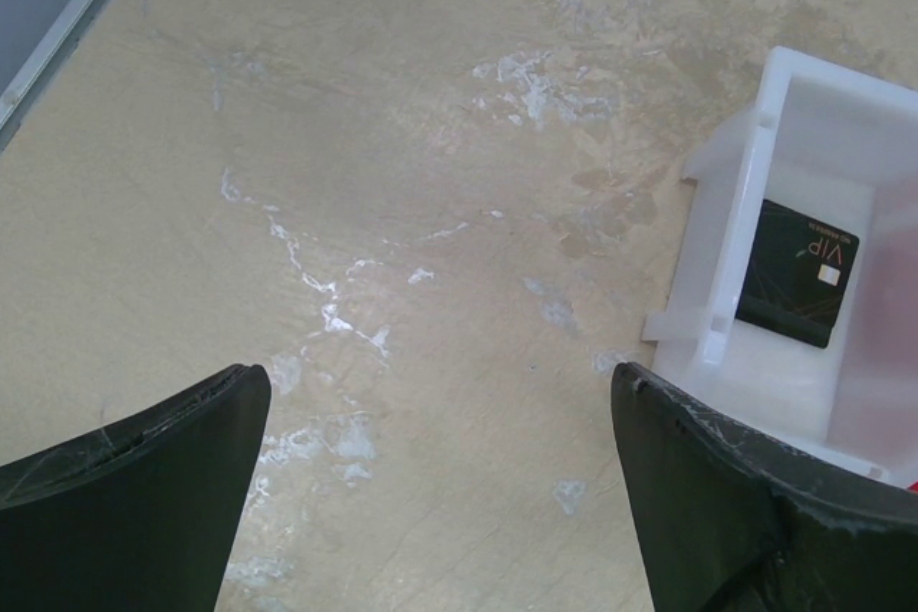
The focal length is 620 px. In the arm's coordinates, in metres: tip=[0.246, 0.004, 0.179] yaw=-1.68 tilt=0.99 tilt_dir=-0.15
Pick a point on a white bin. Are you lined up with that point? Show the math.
White bin: pixel (885, 138)
Going straight down, the gripper lands at: (429, 375)
Offset right in the image: about 0.213 m
Offset up in the image: about 0.112 m
Image right, in the arm's axes = (cos(yaw), sin(yaw)) = (cos(-1.68), sin(-1.68)) = (-0.109, -0.994)
Image up, in the arm's axes = (-sin(yaw), cos(yaw)) = (0.994, -0.109)
Move = offset right * image right + offset up * image up = 0.213 * (-0.109, -0.994) + 0.112 * (0.994, -0.109) = (0.088, -0.224) m
New position = tip + move = (0.246, 0.004) + (0.088, -0.224) = (0.334, -0.220) m
Distance to move = sqrt(0.088^2 + (-0.224)^2) = 0.241 m
Lined up (within 0.02 m)? 0.241 >= 0.02, so no
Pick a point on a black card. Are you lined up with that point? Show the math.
Black card: pixel (796, 275)
Going straight down, the gripper lands at: (429, 375)
Offset right in the image: about 0.193 m
Offset up in the image: about 0.054 m
Image right, in the arm's axes = (cos(yaw), sin(yaw)) = (cos(-1.68), sin(-1.68)) = (-0.109, -0.994)
Image up, in the arm's axes = (-sin(yaw), cos(yaw)) = (0.994, -0.109)
Move = offset right * image right + offset up * image up = 0.193 * (-0.109, -0.994) + 0.054 * (0.994, -0.109) = (0.033, -0.198) m
New position = tip + move = (0.246, 0.004) + (0.033, -0.198) = (0.279, -0.194) m
Distance to move = sqrt(0.033^2 + (-0.198)^2) = 0.201 m
Lined up (within 0.02 m)? 0.201 >= 0.02, so no
